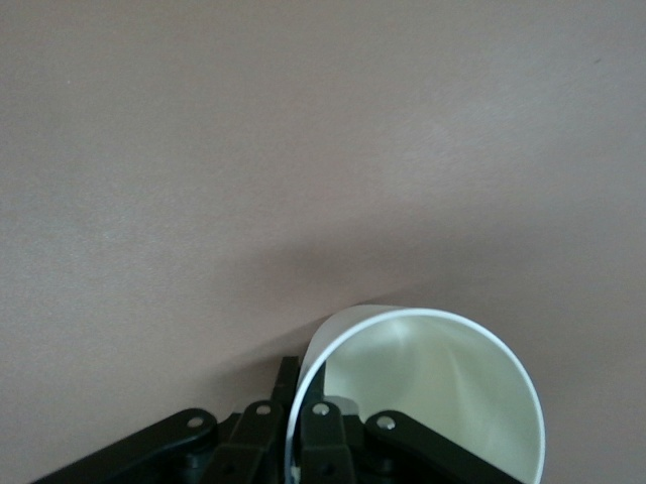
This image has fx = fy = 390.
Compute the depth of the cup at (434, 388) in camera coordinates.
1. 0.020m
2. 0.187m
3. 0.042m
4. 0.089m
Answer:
2
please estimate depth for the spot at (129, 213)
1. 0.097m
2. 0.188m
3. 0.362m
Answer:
2
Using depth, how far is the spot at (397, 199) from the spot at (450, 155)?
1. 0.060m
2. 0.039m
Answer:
2
